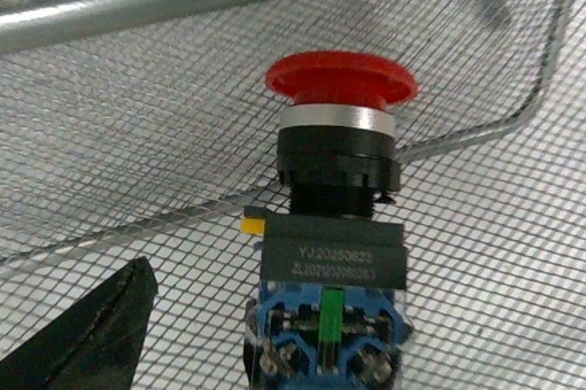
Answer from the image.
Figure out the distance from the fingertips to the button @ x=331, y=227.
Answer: Distance is 0.013 m.
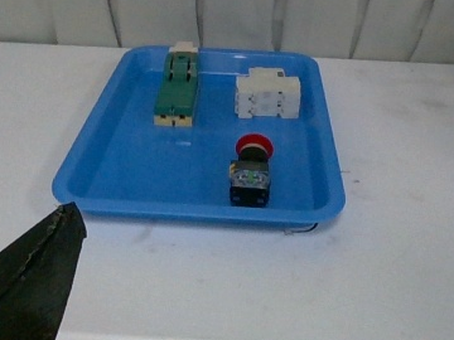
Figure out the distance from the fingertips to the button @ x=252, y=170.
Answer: Distance is 0.368 m.
